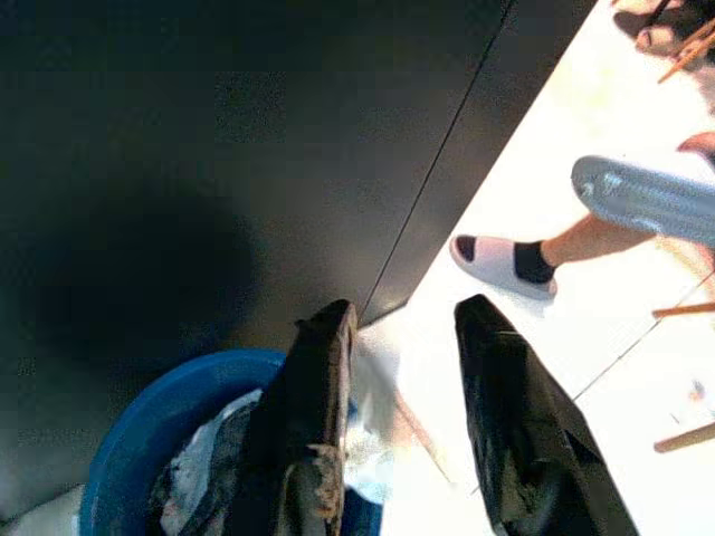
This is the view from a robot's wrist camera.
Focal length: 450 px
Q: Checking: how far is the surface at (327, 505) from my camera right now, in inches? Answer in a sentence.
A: In this image, the depth of the surface at (327, 505) is roughly 2.6in.
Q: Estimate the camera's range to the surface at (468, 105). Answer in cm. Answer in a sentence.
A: The estimated depth of the surface at (468, 105) from the camera is 42.7cm.
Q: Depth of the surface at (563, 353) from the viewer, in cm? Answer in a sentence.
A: The distance between the lens and the surface at (563, 353) is 91.3cm.
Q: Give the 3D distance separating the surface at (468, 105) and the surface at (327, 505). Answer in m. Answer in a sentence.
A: The surface at (468, 105) and the surface at (327, 505) are 0.418m apart.
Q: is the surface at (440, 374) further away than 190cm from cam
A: Nope.
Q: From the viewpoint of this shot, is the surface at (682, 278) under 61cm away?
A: Nope.
